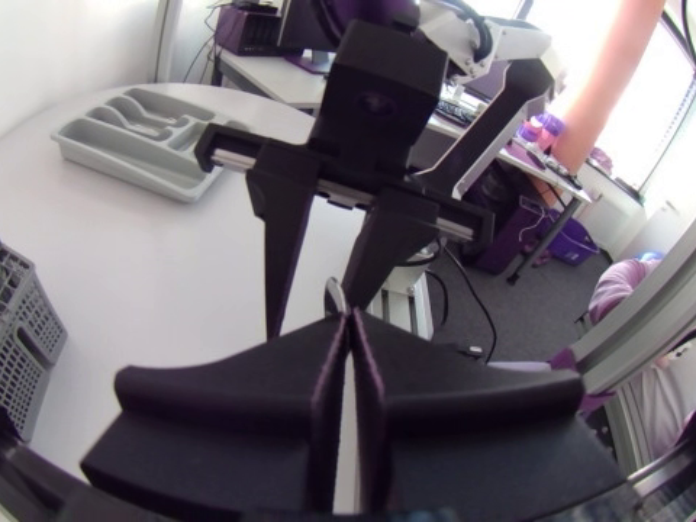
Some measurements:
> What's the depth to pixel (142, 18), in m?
0.754 meters, roughly.
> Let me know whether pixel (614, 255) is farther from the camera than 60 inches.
yes
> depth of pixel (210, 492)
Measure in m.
It's roughly 0.027 meters from the lens.
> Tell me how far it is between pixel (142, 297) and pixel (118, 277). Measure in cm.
The distance is about 4.9 centimeters.
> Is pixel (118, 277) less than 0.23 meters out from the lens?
no
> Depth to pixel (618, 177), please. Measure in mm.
Estimated at 2321 millimeters.
